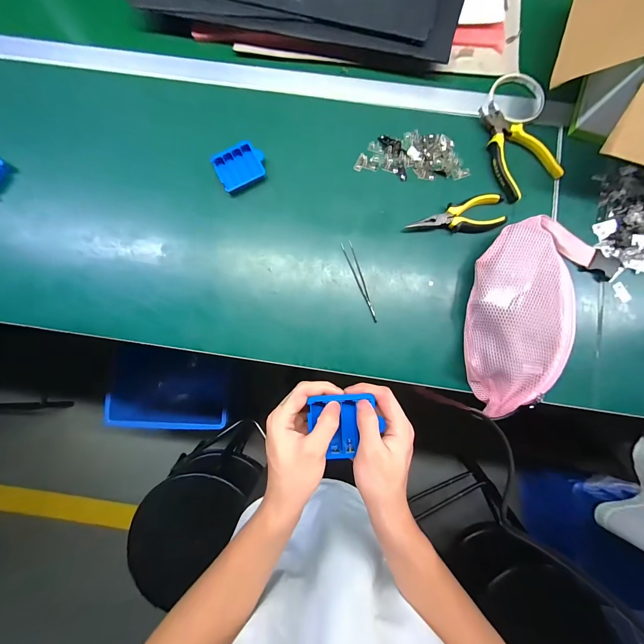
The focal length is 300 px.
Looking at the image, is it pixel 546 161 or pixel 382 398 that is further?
pixel 546 161

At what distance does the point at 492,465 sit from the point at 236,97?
4.035ft

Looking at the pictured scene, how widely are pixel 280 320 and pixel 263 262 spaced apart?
3.82 inches

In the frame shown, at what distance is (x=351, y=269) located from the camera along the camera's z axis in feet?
1.551

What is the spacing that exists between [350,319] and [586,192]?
42.0 centimetres

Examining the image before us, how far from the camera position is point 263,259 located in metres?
0.483

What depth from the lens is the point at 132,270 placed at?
0.479 m

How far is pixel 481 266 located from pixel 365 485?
0.333 m

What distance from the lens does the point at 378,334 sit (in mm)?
465

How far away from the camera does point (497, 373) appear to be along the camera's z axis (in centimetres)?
41.5

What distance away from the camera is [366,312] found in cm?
46.5

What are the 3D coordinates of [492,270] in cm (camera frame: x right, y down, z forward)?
(23.9, -7.2, 42.1)

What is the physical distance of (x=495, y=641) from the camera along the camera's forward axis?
0.286m

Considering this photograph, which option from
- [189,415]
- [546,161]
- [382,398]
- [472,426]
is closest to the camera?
[382,398]

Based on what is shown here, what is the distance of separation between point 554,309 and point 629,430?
405mm

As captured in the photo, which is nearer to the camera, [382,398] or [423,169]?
[382,398]

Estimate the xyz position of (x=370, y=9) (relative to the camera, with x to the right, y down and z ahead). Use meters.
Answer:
(0.075, -0.477, 0.459)

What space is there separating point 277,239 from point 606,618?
106.6cm

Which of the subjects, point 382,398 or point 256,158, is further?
point 256,158

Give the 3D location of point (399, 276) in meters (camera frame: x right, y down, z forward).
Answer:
(0.122, -0.071, 0.474)

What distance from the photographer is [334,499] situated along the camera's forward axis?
43.9 cm

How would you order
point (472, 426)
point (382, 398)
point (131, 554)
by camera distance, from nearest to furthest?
point (382, 398) < point (131, 554) < point (472, 426)

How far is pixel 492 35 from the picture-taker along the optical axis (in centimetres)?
48.0
